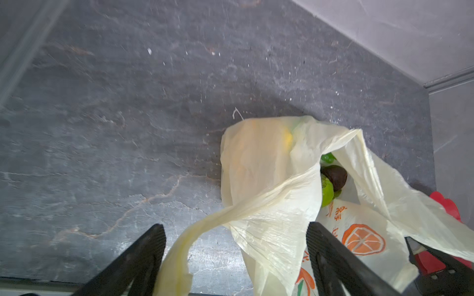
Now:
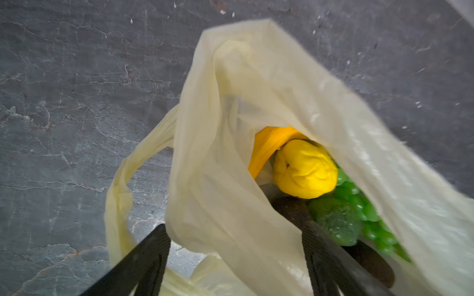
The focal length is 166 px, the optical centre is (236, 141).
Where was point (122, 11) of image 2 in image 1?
[158, 59]
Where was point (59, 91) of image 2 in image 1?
[128, 105]
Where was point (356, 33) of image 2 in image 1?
[291, 57]
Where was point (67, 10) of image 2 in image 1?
[129, 61]
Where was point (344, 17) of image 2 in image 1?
[282, 48]
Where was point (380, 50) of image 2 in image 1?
[307, 64]
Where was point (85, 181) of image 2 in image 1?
[147, 155]
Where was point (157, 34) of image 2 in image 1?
[178, 69]
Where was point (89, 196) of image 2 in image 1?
[151, 164]
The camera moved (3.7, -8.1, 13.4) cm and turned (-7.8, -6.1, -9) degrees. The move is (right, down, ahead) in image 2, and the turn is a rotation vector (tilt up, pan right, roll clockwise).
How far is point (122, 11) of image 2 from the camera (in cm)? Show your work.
Match in image 1: (158, 59)
Lens distortion: small, but non-square pixels can throw off triangulation
Estimated depth: about 18.9 cm
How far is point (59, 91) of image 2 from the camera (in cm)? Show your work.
Match in image 1: (128, 105)
Lens distortion: small
With the camera's turn undone = (128, 105) rotated by (7.8, 6.1, 9) degrees = (156, 68)
Parallax in x = 156 - 59 = 97 px
Pixels from centre = 156 - 236 = -80 px
Depth = (focal length * move right - pixels from centre * move ahead) / parallax = (166 * 3.7 - (-80) * 13.4) / 97 = (614.2 - (-1072)) / 97 = 1686.2 / 97 = 17.4 cm
